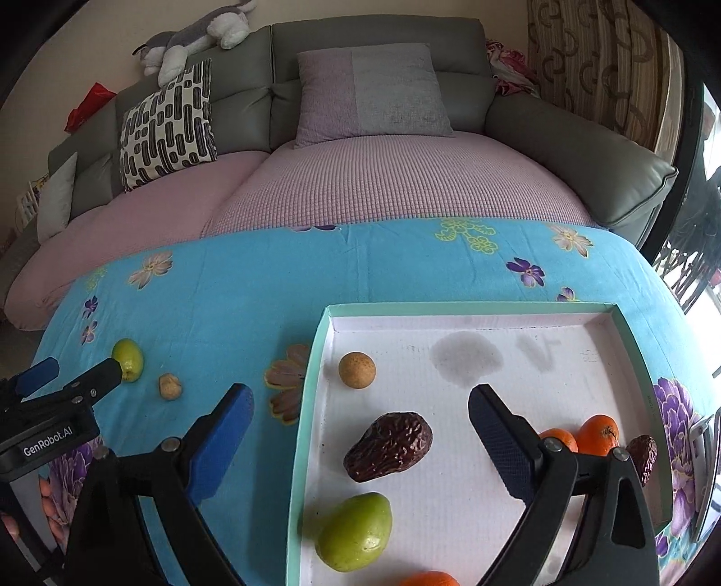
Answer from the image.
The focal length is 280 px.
Looking at a see-through print of this image from behind, is the green fruit at 128,359 to the left or right of the small tan ball at 356,369? right
With x increasing toward the image's left edge, which of the small tan ball at 356,369 or the green fruit at 128,359 has the smaller x? the small tan ball
